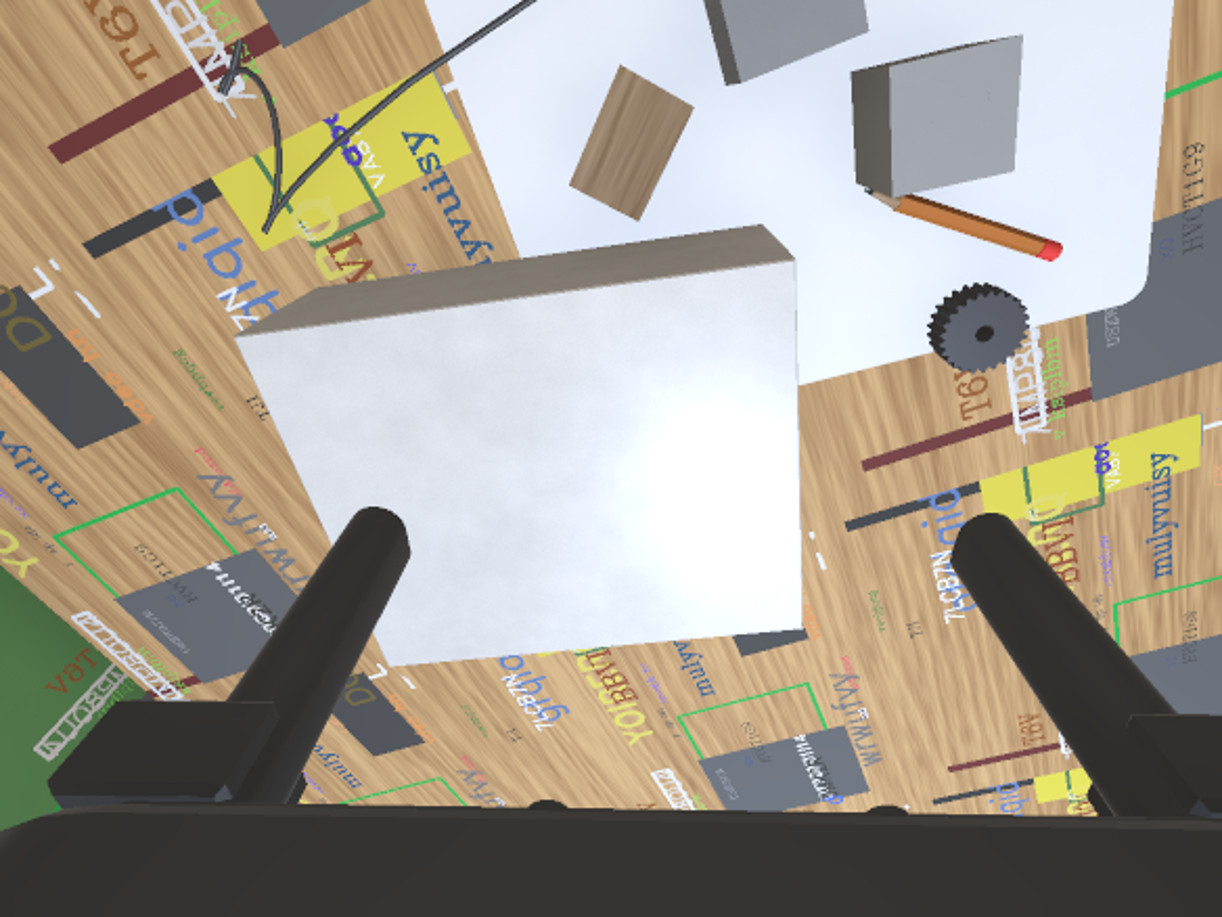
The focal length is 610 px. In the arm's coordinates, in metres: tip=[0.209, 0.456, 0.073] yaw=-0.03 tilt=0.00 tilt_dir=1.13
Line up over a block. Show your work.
Block: pixel (630, 143)
Going straight down, the gripper lands at: (659, 305)
Error right in the image ≈ -0.013 m
Error up in the image ≈ 0.060 m
Image right, in the arm's axes = (cos(yaw), sin(yaw)) = (cos(-0.03), sin(-0.03)) = (1.000, -0.030)
Image up, in the arm's axes = (-sin(yaw), cos(yaw)) = (0.030, 1.000)
Move = error right · image right + error up · image up = -0.013 · (1.000, -0.030) + 0.060 · (0.030, 1.000) = (-0.011, 0.060) m
New position = tip + move = (0.209, 0.456) + (-0.011, 0.060) = (0.198, 0.516) m
Distance to move = √((-0.011)² + 0.060²) = 0.061 m
Lined up already (within 0.02 m)? 0.061 ≥ 0.02, so no
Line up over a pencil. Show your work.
Pencil: pixel (971, 225)
Going straight down, the gripper lands at: (659, 305)
Error right in the image ≈ 0.160 m
Error up in the image ≈ 0.022 m
Image right, in the arm's axes = (cos(yaw), sin(yaw)) = (cos(-0.03), sin(-0.03)) = (1.000, -0.030)
Image up, in the arm's axes = (-sin(yaw), cos(yaw)) = (0.030, 1.000)
Move = error right · image right + error up · image up = 0.160 · (1.000, -0.030) + 0.022 · (0.030, 1.000) = (0.161, 0.017) m
New position = tip + move = (0.209, 0.456) + (0.161, 0.017) = (0.370, 0.473) m
Distance to move = √(0.161² + 0.017²) = 0.162 m
Lined up already (within 0.02 m)? 0.162 ≥ 0.02, so no
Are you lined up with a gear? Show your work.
Gear: pixel (990, 329)
Going straight down, the gripper lands at: (659, 305)
Error right in the image ≈ 0.183 m
Error up in the image ≈ -0.033 m
Image right, in the arm's axes = (cos(yaw), sin(yaw)) = (cos(-0.03), sin(-0.03)) = (1.000, -0.030)
Image up, in the arm's axes = (-sin(yaw), cos(yaw)) = (0.030, 1.000)
Move = error right · image right + error up · image up = 0.183 · (1.000, -0.030) + (-0.033) · (0.030, 1.000) = (0.182, -0.038) m
New position = tip + move = (0.209, 0.456) + (0.182, -0.038) = (0.391, 0.418) m
Distance to move = √(0.182² + (-0.038)²) = 0.186 m
Lined up (within 0.02 m)? 0.186 ≥ 0.02, so no
